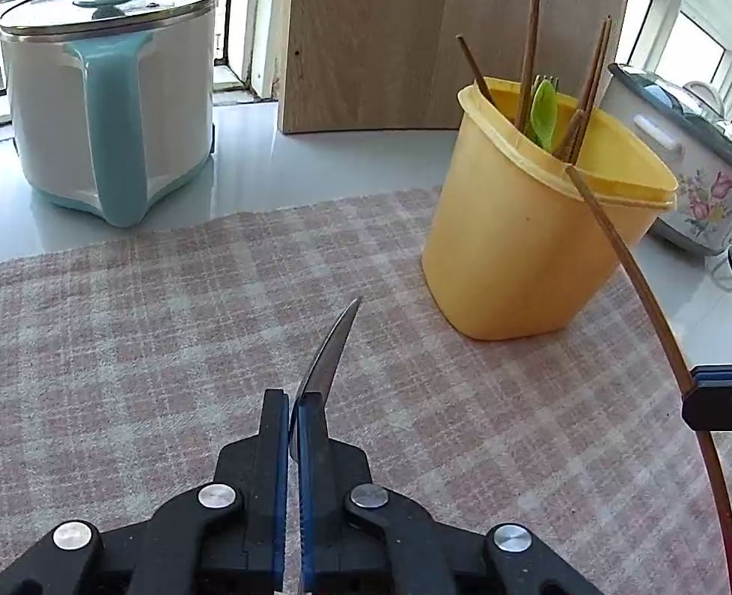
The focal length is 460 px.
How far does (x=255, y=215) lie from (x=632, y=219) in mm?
258

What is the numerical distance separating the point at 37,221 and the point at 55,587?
32.7cm

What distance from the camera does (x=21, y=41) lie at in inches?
7.59

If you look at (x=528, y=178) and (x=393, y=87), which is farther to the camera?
(x=393, y=87)

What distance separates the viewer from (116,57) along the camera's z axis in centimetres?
20.0

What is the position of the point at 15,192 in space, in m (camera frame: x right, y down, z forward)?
(-0.289, -0.089, 0.296)

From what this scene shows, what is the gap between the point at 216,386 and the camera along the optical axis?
23.7 cm

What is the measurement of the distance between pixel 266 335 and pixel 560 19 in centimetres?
56.5

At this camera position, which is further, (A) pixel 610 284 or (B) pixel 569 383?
(A) pixel 610 284

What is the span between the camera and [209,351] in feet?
0.820

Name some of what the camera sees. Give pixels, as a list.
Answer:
- glass lid (156, 4)

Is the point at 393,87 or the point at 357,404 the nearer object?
the point at 357,404

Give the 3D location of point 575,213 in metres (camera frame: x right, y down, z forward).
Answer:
(0.108, -0.041, 0.214)

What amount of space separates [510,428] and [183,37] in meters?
0.322

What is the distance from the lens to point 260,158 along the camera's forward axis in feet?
1.300

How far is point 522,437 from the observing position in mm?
263

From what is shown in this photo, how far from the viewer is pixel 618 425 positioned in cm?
28.6

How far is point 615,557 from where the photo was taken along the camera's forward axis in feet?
0.714
